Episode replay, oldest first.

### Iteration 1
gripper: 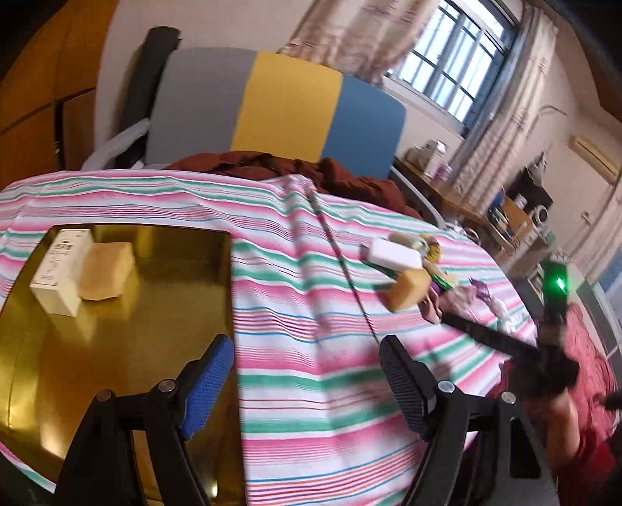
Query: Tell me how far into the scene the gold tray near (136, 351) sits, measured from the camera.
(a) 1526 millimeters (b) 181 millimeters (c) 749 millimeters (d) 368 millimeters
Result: b
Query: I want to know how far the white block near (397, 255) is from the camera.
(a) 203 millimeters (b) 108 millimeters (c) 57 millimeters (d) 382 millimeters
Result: d

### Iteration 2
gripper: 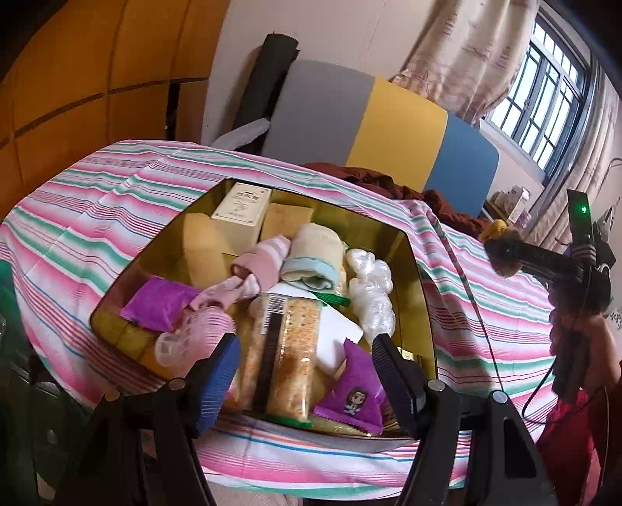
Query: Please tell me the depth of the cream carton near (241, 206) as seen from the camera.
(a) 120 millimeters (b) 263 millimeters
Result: b
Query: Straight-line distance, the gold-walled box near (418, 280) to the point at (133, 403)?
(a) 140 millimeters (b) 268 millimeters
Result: b
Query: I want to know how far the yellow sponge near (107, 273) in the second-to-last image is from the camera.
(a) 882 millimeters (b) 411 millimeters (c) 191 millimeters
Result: c
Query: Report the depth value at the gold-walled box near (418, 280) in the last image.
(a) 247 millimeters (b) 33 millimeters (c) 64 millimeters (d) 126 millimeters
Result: a
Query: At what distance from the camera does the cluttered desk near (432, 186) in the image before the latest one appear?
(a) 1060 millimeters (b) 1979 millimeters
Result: a
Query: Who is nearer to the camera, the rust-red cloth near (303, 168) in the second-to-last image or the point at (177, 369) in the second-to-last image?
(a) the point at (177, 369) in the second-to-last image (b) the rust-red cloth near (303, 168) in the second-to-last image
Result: a
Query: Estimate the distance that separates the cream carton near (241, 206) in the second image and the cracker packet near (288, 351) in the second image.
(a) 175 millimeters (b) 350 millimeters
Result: a
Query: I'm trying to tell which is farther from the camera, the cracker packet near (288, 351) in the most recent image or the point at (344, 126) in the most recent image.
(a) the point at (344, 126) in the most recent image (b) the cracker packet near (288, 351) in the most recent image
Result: a
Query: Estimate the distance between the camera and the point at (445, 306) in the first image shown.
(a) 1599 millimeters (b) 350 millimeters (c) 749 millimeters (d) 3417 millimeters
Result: b
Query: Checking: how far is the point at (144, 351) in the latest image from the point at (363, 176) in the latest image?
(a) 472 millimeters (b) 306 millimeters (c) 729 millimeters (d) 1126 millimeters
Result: c
